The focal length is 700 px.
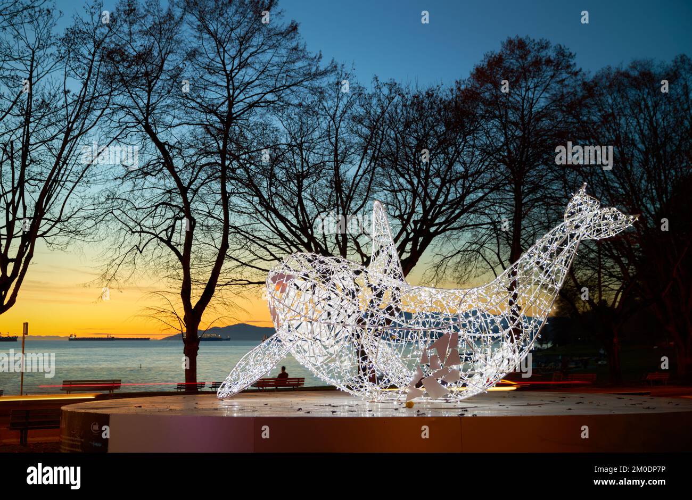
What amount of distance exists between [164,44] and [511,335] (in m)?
13.0

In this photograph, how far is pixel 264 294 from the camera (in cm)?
1282

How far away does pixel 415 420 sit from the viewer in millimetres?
8922

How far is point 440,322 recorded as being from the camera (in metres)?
11.4

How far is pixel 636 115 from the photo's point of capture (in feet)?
78.9

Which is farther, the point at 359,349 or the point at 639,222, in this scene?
the point at 639,222

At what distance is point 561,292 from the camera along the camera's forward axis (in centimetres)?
2723

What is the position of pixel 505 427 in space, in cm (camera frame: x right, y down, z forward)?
(200, 223, 875)

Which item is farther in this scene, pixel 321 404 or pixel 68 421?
pixel 321 404

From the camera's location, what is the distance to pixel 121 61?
18.4 metres

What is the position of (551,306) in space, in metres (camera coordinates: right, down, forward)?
(3.39, 0.93, 11.52)

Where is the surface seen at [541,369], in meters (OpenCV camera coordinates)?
(10.92, 6.67, 39.03)

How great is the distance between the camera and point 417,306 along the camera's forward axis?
1188 cm

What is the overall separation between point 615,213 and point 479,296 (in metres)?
2.59

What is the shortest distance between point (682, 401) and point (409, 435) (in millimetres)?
6245

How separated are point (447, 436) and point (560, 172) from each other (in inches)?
630

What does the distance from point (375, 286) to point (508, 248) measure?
573 inches

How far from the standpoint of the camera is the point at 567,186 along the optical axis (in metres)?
23.3

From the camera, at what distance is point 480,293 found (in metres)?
11.8

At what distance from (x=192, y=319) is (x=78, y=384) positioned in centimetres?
580
